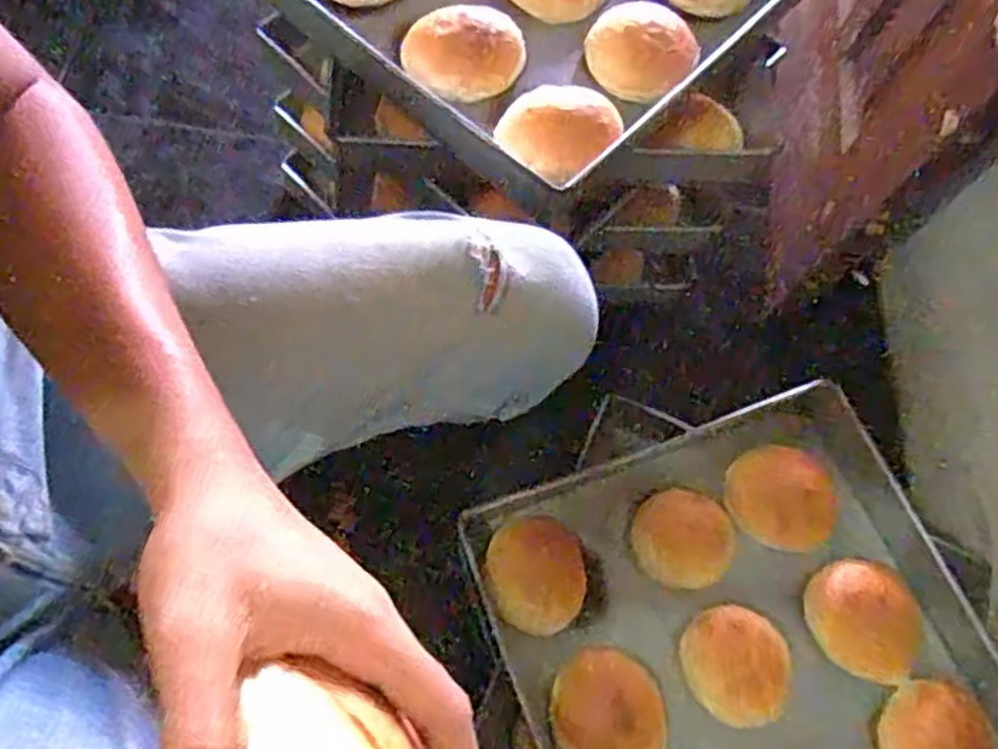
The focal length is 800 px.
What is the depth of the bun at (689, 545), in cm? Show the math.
Edges: (628, 539), (736, 539)
Physical span ~ 10.2 cm
Apparent span = 736 - 628 = 108 px
Distance from the camera = focal length * physical span / apparent span = 800 * 10.2 / 108 = 75.6 cm
